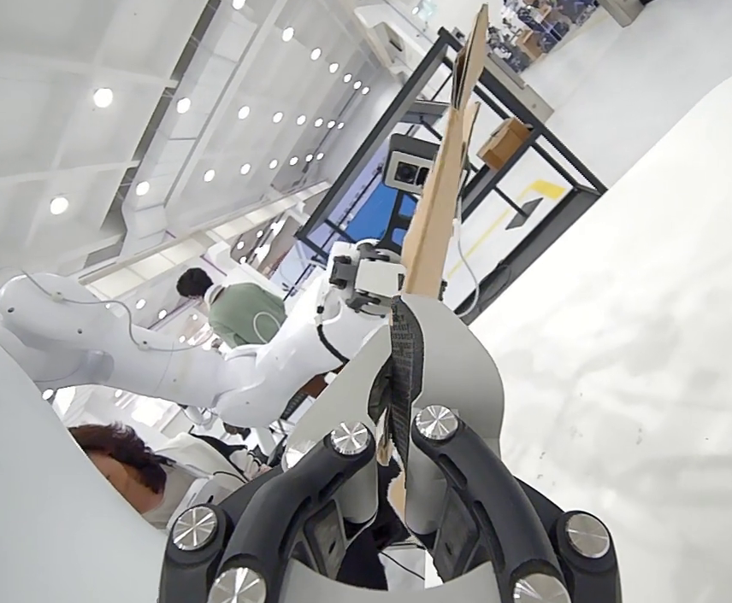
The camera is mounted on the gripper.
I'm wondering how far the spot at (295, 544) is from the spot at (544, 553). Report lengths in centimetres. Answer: approx 4.2 centimetres
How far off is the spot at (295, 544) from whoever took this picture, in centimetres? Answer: It's 7.0 centimetres away.
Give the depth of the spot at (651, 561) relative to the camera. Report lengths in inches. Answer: The depth is 8.3 inches.
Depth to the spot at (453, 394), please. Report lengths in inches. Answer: Roughly 3.7 inches from the viewpoint.
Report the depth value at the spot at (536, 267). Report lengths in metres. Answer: About 0.625 metres from the camera.
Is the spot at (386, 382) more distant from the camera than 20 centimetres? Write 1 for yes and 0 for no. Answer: 0
